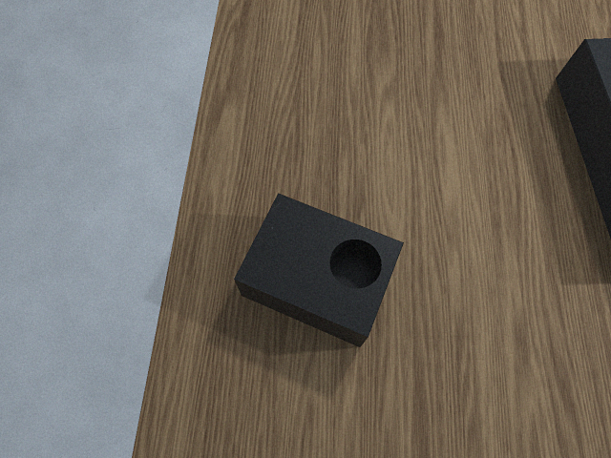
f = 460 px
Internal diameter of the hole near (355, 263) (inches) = 1.2
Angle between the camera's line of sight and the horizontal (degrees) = 67
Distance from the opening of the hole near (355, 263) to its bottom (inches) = 0.9
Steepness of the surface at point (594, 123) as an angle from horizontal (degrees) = 90
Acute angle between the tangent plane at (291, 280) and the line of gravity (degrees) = 90
